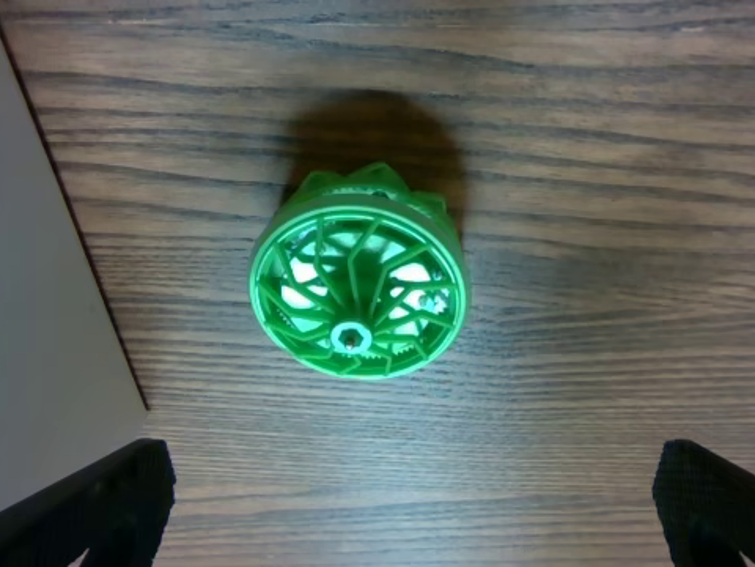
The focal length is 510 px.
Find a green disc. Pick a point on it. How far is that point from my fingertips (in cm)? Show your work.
Where the fingertips would meet: at (405, 469), depth ≈ 9.5 cm
Green disc: at (359, 282), depth ≈ 11.1 cm
Ahead = object depth − fingertip depth = 11.1 − 9.5 = 1.6 cm
Right of the fingertips ≈ -1.0 cm
Down from the fingertips ≈ -3.5 cm
Distance = √(ahead² + right² + down²) = √(1.6² + (-1.0)² + (-3.5)²) = 4.0 cm
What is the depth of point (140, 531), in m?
0.085
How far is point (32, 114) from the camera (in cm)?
11.9
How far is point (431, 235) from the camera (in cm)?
10.7
